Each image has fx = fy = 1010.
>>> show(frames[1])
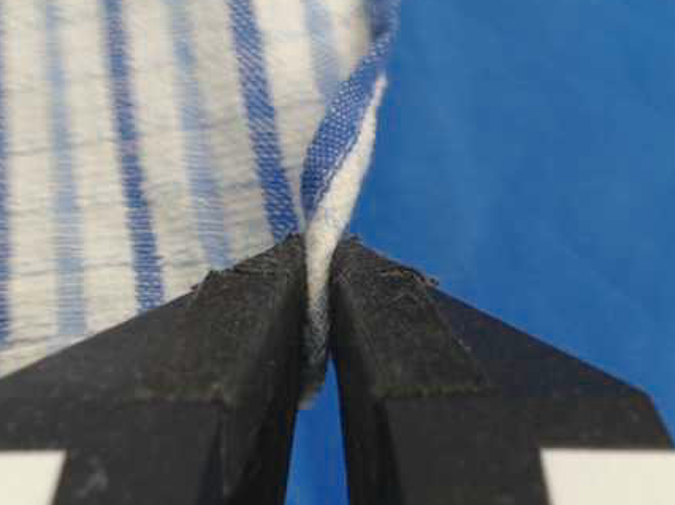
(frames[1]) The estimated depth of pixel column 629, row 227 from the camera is twenty-one centimetres.
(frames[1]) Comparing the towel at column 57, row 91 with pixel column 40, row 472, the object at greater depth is the towel at column 57, row 91.
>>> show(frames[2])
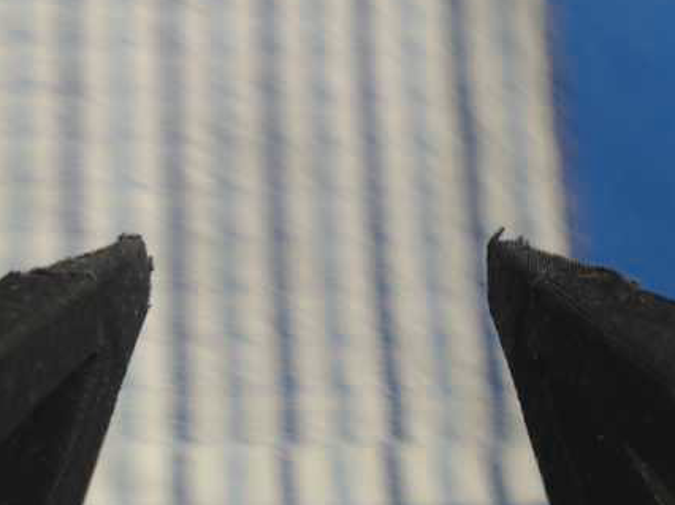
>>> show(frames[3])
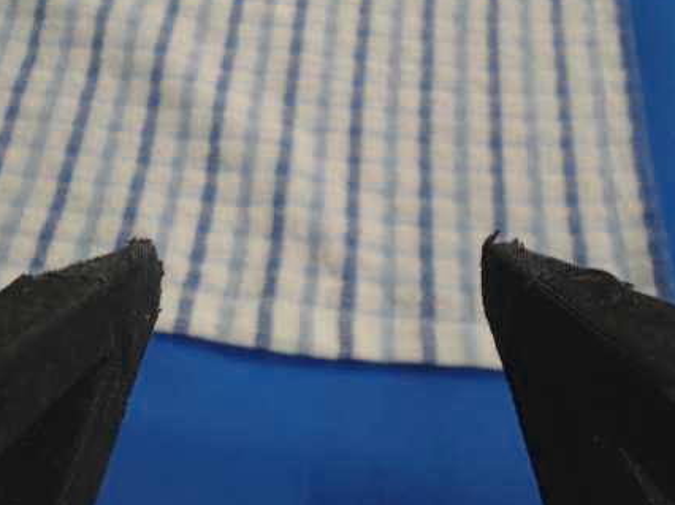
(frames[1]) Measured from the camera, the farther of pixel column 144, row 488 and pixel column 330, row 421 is pixel column 330, row 421.
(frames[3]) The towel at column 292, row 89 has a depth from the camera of thirty-eight centimetres.
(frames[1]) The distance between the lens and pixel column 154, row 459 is eight centimetres.
